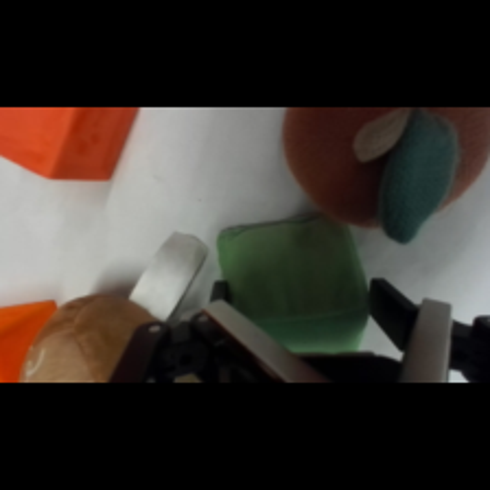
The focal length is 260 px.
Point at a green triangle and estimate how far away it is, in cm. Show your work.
Position in the image: (294, 283)
Edges: (231, 298), (363, 277)
Apparent span = √((363 − 231)² + (298 − 277)²) = 134 px
True span ≈ 7.4 cm
Distance from the camera = focal length × true span / apparent span = 260 × 7.4 / 134 = 14.4 cm
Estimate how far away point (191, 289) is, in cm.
18.2
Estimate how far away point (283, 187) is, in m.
0.165
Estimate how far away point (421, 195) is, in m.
0.093
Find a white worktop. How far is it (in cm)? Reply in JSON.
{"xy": [202, 180], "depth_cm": 16.5}
